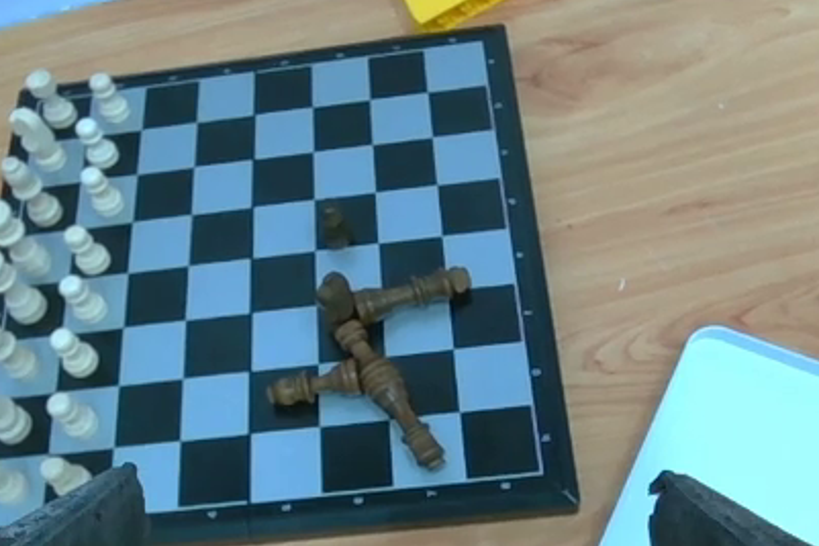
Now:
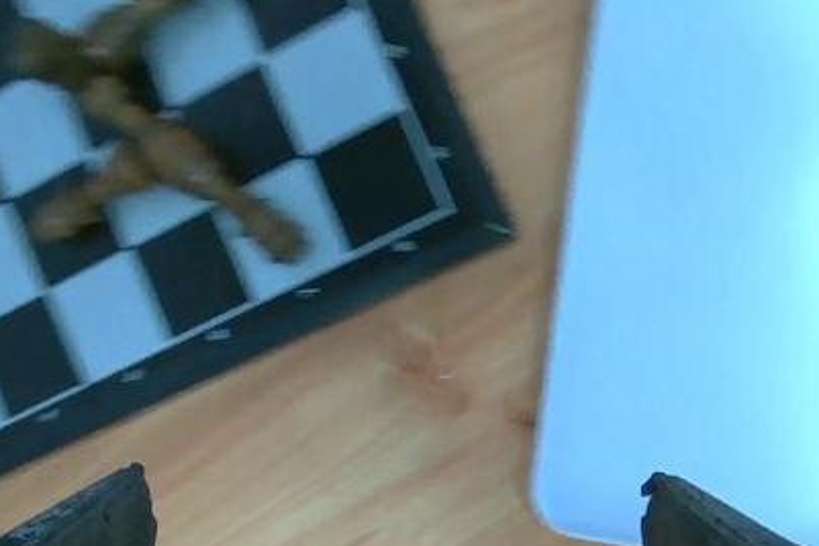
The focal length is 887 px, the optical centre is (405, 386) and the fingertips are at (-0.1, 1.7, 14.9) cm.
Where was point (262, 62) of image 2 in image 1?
[454, 350]
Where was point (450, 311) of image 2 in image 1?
[516, 544]
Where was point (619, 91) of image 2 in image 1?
[666, 445]
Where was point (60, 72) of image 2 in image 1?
[336, 309]
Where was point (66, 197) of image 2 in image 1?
[299, 379]
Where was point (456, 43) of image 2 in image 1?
[571, 386]
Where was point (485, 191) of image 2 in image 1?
[570, 470]
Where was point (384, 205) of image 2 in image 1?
[501, 457]
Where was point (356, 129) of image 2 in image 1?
[499, 407]
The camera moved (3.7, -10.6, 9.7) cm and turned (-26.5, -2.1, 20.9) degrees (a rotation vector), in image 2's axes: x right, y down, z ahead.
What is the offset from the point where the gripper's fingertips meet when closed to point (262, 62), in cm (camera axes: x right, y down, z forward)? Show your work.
Match in image 1: (454, 350)
Lens distortion: small
With the camera's turn undone = (454, 350) rotated by (26.5, 2.1, -20.9) degrees = (395, -118)
Disparity in y = -118 - 62 = -180 px
Pixels from centre = -118 - 386 = -504 px
Depth = (focal length · move down - pixels from centre · move ahead) / disparity = (887 · (-10.6) - (-504) · 9.7) / (-180) = (-9402.2 - (-4888.8)) / (-180) = -4513.4 / (-180) = 25.1 cm
Right of the camera = (x - centre x) · depth / focal length = (262 - 405) · 25.1 / 887 = -4.0 cm
Down from the camera = (y - centre y) · depth / focal length = (62 - 386) · 25.1 / 887 = -9.2 cm
From the fingertips = (right, down, depth) - fingertips = (-4.0, -9.2, 25.1) - (-0.1, 1.7, 14.9) = (-3.9, -10.9, 10.2) cm
Is that point where the fingertips would close? no
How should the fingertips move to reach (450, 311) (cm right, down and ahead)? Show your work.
Match in image 1: (516, 544)
Lens distortion: small
With the camera's turn undone = (516, 544) rotated by (26.5, 2.1, -20.9) degrees = (528, 74)
Disparity in y = 74 - 311 = -237 px
Pixels from centre = 74 - 386 = -312 px
Depth = (focal length · move down - pixels from centre · move ahead) / disparity = (887 · (-10.6) - (-312) · 9.7) / (-237) = (-9402.2 - (-3026.4)) / (-237) = -6375.8 / (-237) = 26.9 cm
Right of the camera = (x - centre x) · depth / focal length = (450 - 405) · 26.9 / 887 = 1.4 cm
Down from the camera = (y - centre y) · depth / focal length = (311 - 386) · 26.9 / 887 = -2.3 cm
From the fingertips = (right, down, depth) - fingertips = (1.4, -2.3, 26.9) - (-0.1, 1.7, 14.9) = (1.5, -4.0, 12.0) cm
Is that point where the fingertips would close? no
